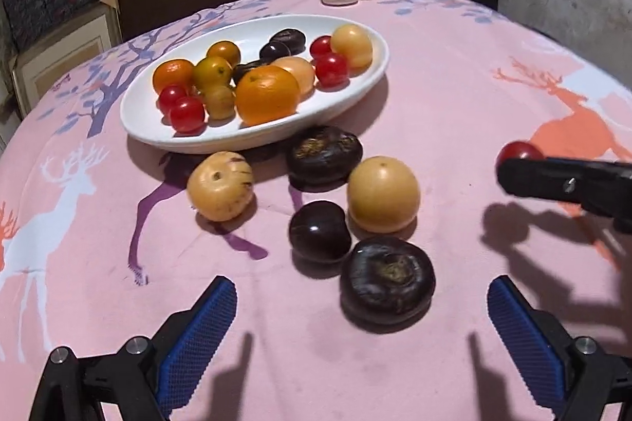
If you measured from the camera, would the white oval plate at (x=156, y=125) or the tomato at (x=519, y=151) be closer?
The tomato
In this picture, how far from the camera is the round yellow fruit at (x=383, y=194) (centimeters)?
15.5 cm
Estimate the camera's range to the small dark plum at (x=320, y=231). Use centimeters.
14.7 cm
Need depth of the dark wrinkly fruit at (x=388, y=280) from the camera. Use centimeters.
13.1 cm
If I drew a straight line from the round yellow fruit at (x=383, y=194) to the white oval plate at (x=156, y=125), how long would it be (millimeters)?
215 mm
